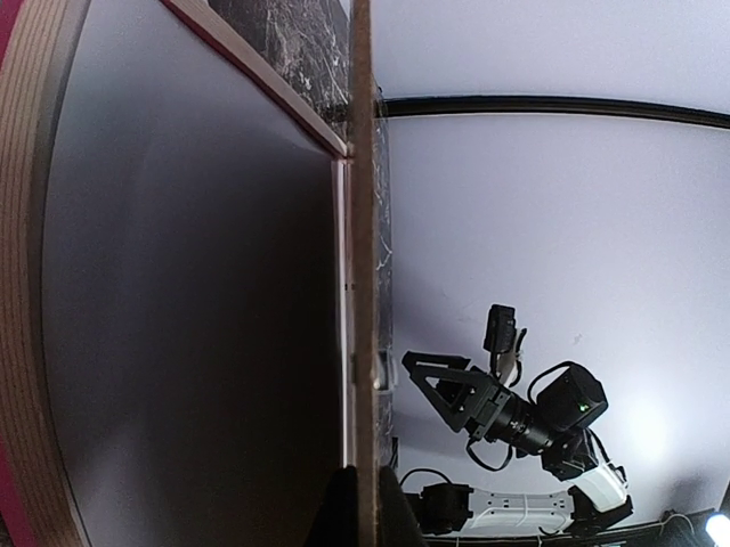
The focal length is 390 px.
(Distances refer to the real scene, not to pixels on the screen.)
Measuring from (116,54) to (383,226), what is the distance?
598 millimetres

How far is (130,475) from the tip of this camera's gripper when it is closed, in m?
0.078

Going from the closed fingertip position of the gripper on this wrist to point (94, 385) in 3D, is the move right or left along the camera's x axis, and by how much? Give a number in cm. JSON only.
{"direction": "left", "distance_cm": 7.8}

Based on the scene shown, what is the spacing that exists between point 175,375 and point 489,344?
0.360 metres

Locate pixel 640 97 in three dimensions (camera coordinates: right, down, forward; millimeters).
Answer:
(625, -389, 637)

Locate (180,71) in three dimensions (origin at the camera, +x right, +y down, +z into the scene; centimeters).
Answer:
(-6.8, -8.0, 12.9)

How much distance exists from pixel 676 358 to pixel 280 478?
0.888 m

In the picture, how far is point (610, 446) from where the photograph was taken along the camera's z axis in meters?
0.696

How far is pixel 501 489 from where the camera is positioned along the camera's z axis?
752mm

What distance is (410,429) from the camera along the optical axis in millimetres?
801

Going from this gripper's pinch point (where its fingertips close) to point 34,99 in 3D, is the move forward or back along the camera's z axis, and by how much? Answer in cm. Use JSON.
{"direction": "back", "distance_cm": 2.3}

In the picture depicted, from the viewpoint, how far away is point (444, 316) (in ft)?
2.596

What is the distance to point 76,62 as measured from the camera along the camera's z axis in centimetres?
8.1

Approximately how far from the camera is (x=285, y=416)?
23.7cm

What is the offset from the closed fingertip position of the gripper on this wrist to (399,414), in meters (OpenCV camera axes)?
(0.094, 0.246, 0.712)

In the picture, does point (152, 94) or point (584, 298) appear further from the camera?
point (584, 298)

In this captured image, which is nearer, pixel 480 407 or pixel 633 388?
pixel 480 407

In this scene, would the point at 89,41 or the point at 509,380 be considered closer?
the point at 89,41

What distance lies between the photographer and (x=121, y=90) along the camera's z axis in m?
0.101

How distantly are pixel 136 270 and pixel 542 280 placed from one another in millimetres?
781

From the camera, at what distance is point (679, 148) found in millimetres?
659

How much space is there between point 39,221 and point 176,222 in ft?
0.195

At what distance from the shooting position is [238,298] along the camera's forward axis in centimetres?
18.7

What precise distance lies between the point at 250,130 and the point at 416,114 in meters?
0.703

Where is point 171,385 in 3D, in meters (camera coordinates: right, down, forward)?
(-0.069, 0.042, 0.132)

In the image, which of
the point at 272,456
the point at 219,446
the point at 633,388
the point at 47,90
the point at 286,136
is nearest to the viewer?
the point at 47,90

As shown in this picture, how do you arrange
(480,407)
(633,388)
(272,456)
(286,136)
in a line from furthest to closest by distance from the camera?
1. (633,388)
2. (480,407)
3. (286,136)
4. (272,456)
